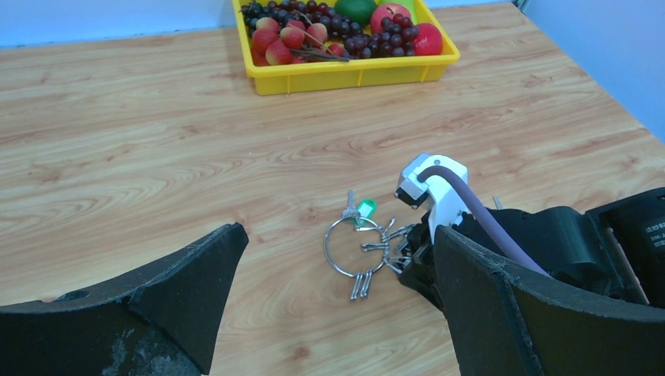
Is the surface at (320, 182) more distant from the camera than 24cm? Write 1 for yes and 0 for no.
1
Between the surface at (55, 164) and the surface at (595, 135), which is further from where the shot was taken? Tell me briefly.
Farther: the surface at (595, 135)
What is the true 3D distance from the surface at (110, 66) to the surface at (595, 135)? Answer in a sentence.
I get 86.2cm.
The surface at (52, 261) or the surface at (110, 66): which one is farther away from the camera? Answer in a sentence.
The surface at (110, 66) sits farther back.
